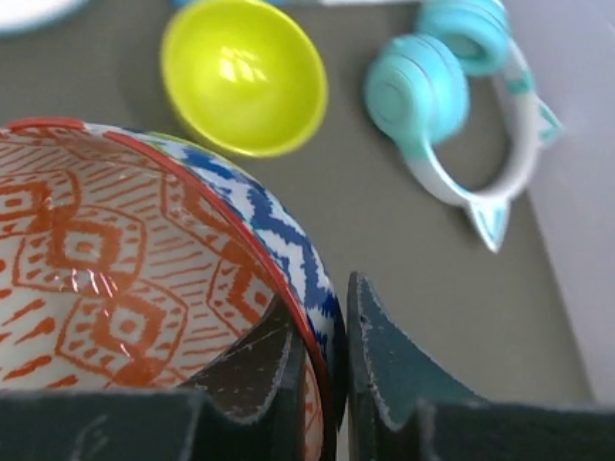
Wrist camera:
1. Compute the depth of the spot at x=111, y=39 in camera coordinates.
The spot at x=111, y=39 sits 38.7 cm from the camera.
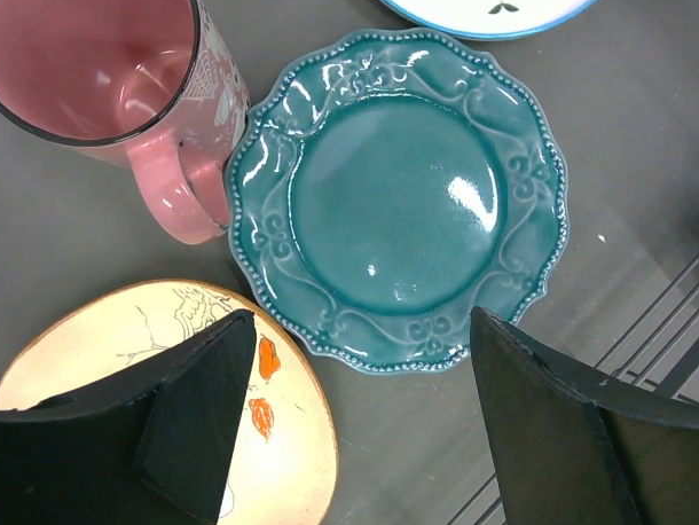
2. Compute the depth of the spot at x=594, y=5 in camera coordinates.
The spot at x=594, y=5 sits 28.7 cm from the camera.
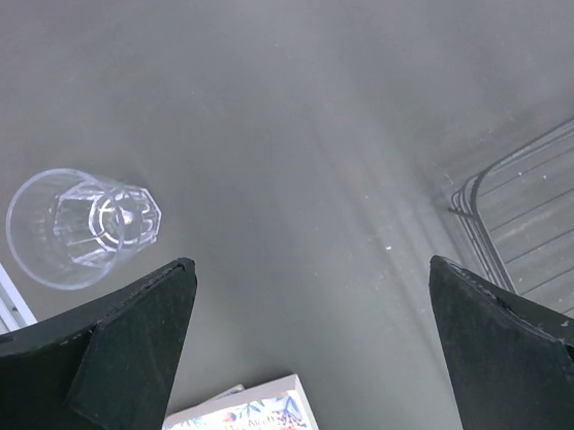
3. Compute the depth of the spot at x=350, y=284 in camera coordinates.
The spot at x=350, y=284 sits 35.7 cm from the camera.
